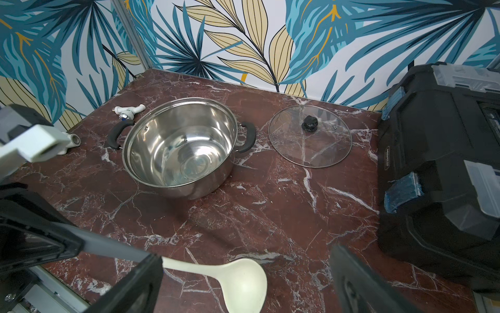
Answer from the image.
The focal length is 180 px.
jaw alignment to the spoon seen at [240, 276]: Left 0.009 m and down 0.187 m.
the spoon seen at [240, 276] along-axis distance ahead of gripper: 0.098 m.
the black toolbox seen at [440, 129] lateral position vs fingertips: Right 0.325 m.
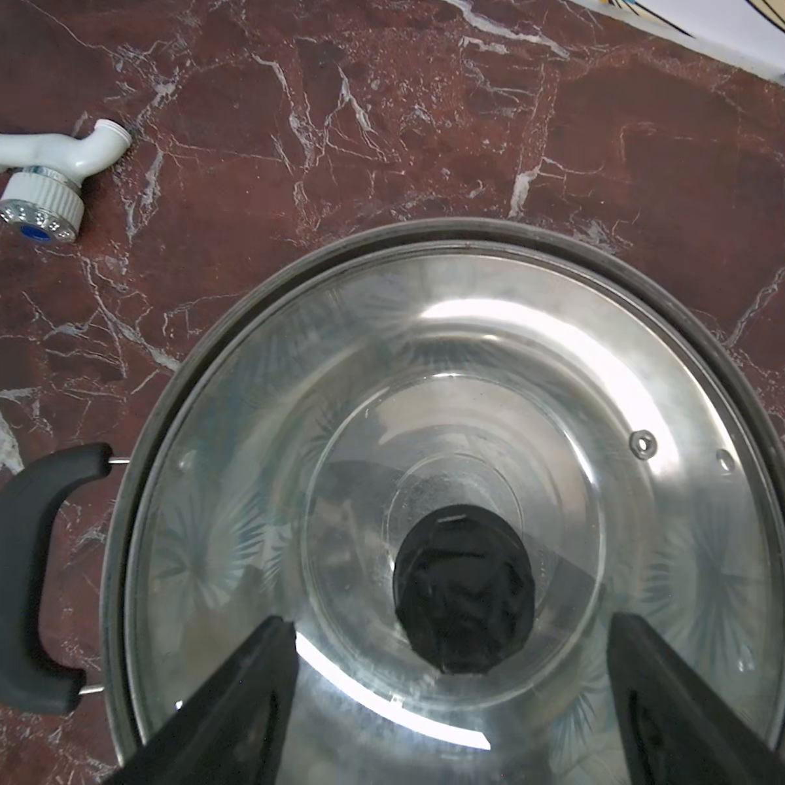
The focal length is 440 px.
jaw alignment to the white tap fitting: Left 0.254 m and up 0.059 m.
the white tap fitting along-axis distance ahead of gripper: 0.225 m.
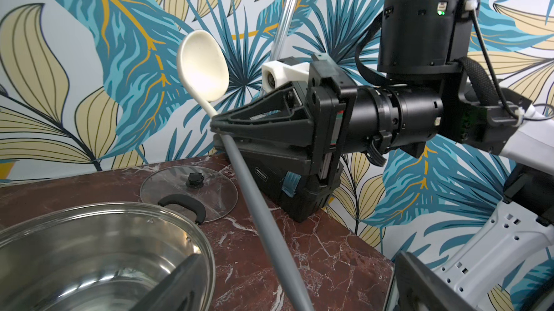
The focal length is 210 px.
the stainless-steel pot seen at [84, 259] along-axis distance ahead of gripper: 0.142 m.
